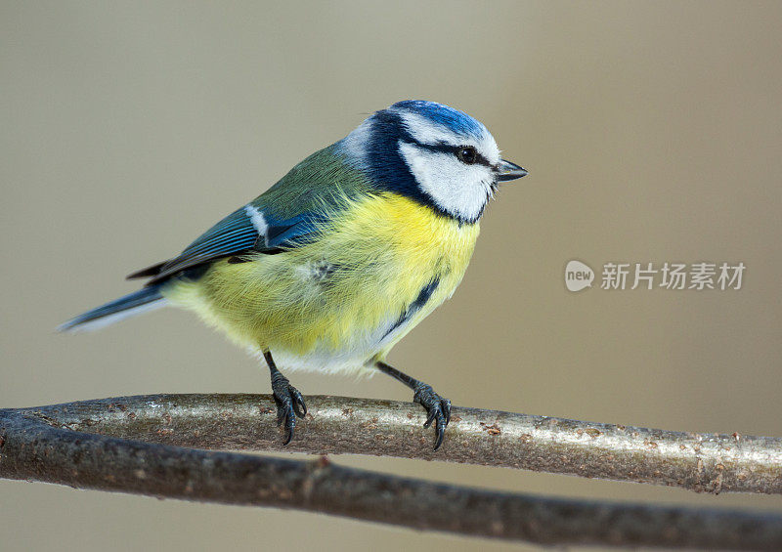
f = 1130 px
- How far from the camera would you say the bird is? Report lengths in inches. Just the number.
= 9.6
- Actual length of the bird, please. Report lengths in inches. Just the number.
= 4.2
